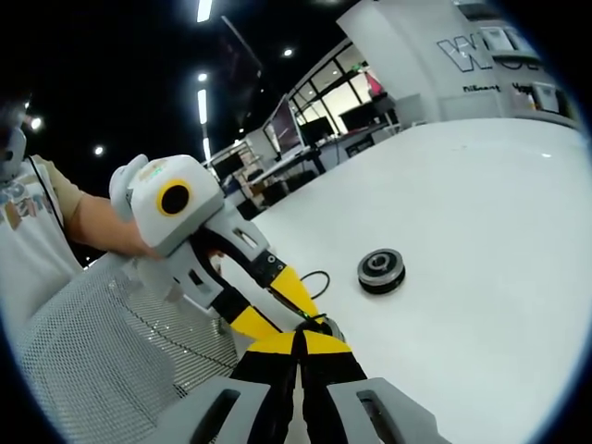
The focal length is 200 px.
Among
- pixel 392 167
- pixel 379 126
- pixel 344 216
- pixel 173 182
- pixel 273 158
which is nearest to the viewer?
pixel 173 182

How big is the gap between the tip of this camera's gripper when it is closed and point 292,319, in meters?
0.06

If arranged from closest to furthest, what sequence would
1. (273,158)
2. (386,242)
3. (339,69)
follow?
1. (386,242)
2. (339,69)
3. (273,158)

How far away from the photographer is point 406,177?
0.33 m

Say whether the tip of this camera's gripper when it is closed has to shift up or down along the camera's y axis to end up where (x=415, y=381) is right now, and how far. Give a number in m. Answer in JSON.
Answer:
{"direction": "down", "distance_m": 0.026}

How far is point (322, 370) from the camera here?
0.06m

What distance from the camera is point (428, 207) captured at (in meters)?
0.22

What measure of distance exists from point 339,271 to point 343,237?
6.8cm

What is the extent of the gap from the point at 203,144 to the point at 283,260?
467.6 centimetres

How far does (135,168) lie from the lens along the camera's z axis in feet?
0.38

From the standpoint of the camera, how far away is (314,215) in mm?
387

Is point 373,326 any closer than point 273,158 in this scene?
Yes

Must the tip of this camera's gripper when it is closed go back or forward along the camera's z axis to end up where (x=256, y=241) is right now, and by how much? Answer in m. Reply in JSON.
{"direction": "forward", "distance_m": 0.026}

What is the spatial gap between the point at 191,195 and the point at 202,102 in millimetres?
3128

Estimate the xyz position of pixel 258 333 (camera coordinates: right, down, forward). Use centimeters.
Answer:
(-2.7, 6.8, 12.0)

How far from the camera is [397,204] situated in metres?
0.26

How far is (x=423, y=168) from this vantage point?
1.068 feet

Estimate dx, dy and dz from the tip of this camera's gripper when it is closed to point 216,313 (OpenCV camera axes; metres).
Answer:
(-0.065, -0.003, 0.004)

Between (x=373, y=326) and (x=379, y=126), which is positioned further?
(x=379, y=126)

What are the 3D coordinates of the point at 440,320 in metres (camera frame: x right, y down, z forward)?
(0.099, 0.060, 0.100)

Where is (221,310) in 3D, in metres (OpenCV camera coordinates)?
(-0.055, 0.054, 0.125)

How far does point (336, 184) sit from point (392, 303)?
414 mm

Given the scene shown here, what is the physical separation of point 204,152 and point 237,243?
5099 millimetres

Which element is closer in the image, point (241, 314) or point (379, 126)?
point (241, 314)

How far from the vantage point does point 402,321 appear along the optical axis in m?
0.12

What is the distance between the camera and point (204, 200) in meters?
0.13

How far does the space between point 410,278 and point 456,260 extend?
0.05 meters
